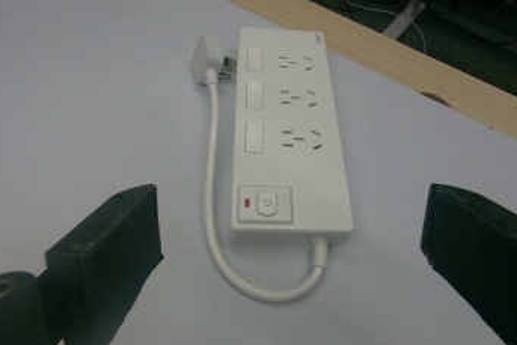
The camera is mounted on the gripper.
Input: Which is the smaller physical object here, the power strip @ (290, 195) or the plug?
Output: the plug
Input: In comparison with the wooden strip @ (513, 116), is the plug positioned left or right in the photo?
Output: left
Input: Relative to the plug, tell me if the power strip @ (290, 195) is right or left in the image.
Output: right
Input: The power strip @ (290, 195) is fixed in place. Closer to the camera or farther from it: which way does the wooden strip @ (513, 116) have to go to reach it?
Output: closer
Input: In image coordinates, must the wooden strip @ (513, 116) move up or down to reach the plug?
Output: up
